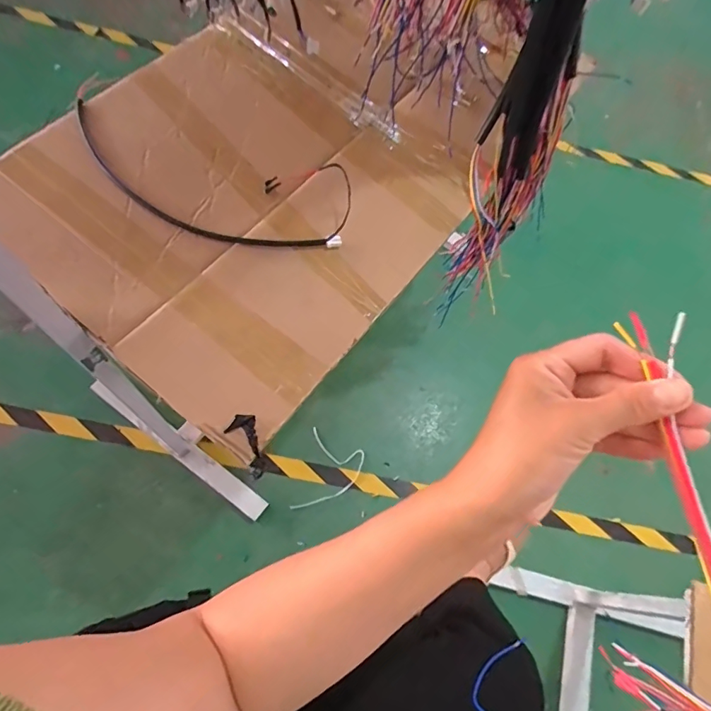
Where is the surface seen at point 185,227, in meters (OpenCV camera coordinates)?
(-0.211, -0.159, 0.595)

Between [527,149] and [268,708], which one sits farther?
[527,149]

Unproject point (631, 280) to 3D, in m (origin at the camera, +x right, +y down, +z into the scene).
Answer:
(0.739, -0.200, 1.281)

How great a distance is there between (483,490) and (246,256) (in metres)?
0.447

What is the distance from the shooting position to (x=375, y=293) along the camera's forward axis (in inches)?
23.44

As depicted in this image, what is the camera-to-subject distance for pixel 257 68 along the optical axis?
0.649m

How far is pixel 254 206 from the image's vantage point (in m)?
0.620

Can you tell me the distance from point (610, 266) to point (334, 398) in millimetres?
817

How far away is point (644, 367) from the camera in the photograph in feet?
0.824

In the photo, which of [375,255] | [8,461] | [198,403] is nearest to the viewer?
[198,403]

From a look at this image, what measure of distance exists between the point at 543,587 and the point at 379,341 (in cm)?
64.6

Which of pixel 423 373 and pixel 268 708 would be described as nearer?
pixel 268 708

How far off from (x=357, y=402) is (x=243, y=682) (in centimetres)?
86.1

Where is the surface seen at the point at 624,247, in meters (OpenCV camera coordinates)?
(0.709, -0.284, 1.261)

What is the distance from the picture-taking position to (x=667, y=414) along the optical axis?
0.787 ft

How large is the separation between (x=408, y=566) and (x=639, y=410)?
0.498 ft

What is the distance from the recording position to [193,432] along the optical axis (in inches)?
41.50

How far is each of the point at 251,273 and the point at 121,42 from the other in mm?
1197

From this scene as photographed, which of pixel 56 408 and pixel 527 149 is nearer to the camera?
pixel 527 149

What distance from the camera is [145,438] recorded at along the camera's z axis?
1048 millimetres

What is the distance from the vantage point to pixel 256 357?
1.828 feet

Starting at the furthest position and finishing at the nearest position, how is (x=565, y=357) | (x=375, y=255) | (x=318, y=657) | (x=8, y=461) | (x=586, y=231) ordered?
(x=586, y=231), (x=8, y=461), (x=375, y=255), (x=318, y=657), (x=565, y=357)

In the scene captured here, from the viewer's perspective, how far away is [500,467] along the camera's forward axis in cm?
25.8
